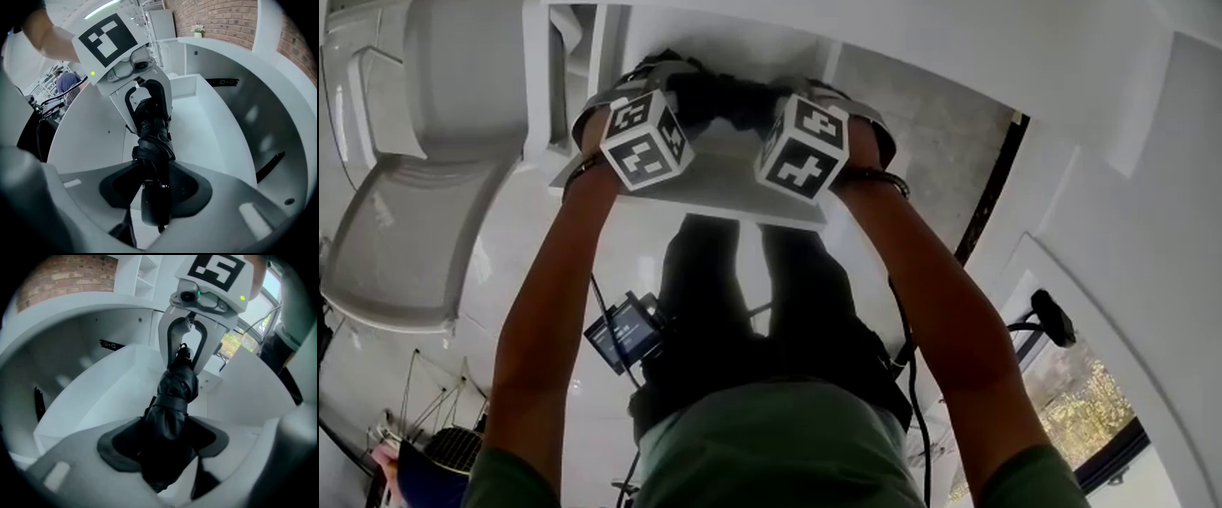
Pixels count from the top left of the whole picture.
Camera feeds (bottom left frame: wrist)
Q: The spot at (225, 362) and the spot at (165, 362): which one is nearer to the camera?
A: the spot at (165, 362)
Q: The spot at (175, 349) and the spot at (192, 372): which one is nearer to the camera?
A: the spot at (192, 372)
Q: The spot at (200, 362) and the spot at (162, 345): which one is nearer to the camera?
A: the spot at (200, 362)
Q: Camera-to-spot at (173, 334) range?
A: 12.1 centimetres
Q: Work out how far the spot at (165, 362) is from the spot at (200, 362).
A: 6.6 centimetres
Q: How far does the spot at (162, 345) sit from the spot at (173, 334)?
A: 2.9 centimetres
